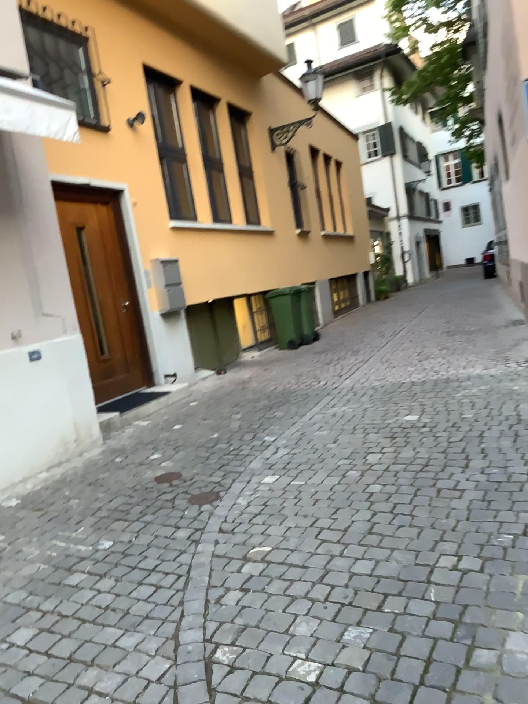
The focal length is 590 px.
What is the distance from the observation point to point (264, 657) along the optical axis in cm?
210

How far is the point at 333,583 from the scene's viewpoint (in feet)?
8.10

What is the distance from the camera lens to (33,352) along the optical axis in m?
4.64

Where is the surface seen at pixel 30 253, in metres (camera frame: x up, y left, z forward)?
(0.72, 1.85, 4.69)

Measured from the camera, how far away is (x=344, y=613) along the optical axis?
2258mm

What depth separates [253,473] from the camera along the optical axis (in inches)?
156

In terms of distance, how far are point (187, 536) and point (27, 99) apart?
2.98 meters

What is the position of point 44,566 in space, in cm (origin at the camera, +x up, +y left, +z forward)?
(-113, 112, 302)

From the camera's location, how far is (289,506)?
3.33 meters

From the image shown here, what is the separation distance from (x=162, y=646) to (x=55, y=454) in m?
2.78

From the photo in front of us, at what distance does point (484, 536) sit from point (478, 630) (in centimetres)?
65

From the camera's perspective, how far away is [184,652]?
221 cm

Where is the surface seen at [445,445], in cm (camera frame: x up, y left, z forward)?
(-66, -119, 384)

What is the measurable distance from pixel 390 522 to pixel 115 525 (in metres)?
1.57

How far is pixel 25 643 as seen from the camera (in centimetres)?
239

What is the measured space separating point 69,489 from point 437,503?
248cm

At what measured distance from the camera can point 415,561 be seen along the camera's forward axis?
253 cm

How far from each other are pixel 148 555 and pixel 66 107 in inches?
120
